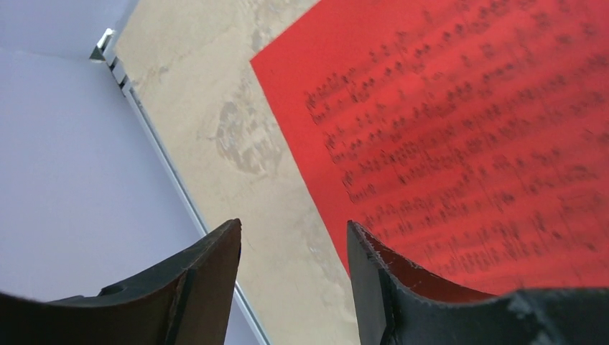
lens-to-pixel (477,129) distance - 0.199 meters
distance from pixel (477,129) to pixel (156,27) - 0.331 meters
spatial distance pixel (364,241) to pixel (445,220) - 0.132 meters
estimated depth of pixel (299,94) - 0.259 meters
